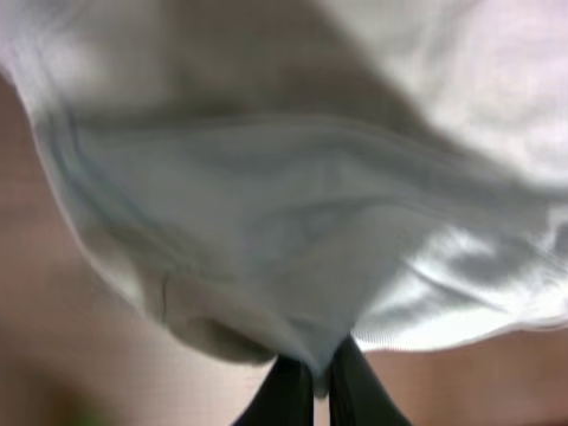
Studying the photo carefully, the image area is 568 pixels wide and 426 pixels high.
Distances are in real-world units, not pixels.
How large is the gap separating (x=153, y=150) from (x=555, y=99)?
207 millimetres

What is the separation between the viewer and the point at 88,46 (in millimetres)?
154

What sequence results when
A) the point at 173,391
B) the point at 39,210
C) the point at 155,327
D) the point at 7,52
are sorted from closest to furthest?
the point at 7,52, the point at 39,210, the point at 155,327, the point at 173,391

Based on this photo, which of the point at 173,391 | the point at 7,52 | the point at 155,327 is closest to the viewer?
the point at 7,52

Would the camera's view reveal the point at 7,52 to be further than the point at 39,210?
No

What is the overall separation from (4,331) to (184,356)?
83 mm

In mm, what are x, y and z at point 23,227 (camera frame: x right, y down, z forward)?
(-110, 6, 173)

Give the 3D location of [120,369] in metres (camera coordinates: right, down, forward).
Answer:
(-0.086, 0.083, 0.211)

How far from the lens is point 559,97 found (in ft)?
0.63

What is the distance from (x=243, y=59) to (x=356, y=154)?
0.220 feet

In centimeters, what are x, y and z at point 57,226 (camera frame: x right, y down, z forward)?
(-9.8, 0.6, 17.6)

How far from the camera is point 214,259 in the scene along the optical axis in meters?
0.18

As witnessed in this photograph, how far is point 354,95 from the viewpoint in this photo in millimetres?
180

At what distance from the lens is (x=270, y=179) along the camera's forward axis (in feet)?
0.59

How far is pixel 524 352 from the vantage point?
10.82 inches

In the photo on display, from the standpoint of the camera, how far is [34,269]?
0.18m

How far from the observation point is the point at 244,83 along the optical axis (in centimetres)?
17.2

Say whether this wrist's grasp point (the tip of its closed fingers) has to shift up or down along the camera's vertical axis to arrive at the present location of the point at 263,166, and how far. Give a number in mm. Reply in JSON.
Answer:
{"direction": "up", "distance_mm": 55}

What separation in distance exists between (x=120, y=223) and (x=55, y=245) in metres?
0.03

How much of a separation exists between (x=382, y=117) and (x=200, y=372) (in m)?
0.17

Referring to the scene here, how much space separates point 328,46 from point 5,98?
12.9 cm

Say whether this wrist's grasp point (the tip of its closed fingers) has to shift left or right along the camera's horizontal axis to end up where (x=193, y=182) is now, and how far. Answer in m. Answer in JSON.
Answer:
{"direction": "left", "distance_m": 0.049}

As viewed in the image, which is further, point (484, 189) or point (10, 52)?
point (484, 189)

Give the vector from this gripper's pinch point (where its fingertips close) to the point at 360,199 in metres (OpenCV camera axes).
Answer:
(0.029, -0.040, 0.088)

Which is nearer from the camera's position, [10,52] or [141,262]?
[10,52]

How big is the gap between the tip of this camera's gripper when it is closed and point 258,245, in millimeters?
90

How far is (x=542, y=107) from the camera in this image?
0.19m
